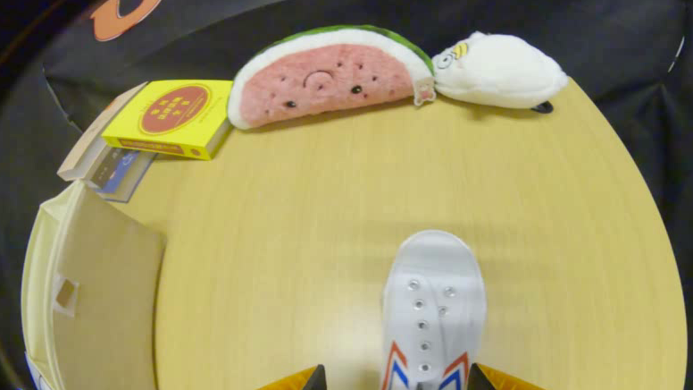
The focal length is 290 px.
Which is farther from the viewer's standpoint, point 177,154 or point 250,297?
point 177,154

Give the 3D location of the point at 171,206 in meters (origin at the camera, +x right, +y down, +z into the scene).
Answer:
(-0.279, 0.003, 0.394)

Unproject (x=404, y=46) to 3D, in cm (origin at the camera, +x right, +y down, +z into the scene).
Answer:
(6.4, -23.6, 33.8)

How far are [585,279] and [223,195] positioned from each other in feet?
1.516

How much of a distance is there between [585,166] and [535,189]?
0.117 m

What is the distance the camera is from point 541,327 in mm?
193

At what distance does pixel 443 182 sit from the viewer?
0.319m

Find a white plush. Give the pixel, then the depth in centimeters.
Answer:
(499,72), 30.3 centimeters

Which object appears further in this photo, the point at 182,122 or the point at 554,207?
the point at 182,122

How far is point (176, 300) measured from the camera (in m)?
0.292

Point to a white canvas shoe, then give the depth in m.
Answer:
[429, 340], 0.162 m

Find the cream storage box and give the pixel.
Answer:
[92,303]

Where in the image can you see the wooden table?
(325, 215)

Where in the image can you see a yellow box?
(171, 116)

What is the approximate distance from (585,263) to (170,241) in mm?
526

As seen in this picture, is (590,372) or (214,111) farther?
(214,111)

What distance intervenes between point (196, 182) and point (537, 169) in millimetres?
488

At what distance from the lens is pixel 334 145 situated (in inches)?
15.43

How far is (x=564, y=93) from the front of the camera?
0.430 meters

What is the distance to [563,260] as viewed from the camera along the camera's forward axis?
0.751ft

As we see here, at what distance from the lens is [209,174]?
414mm

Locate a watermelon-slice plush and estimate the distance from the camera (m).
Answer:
[329,76], 0.351 m

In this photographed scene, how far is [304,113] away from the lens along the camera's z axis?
1.322 feet
